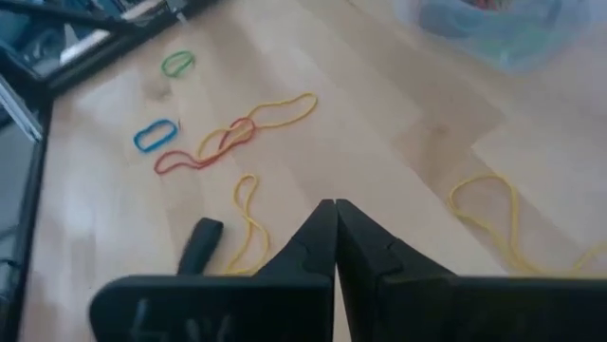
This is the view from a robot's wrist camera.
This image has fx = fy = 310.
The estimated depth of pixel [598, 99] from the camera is 24.5 cm.
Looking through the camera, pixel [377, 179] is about 27.4 cm away.
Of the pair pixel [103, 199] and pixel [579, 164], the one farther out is pixel [103, 199].
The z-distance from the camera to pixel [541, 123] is 25.1 cm.
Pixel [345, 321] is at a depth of 22.2 cm.
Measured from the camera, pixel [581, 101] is 24.9 cm away.
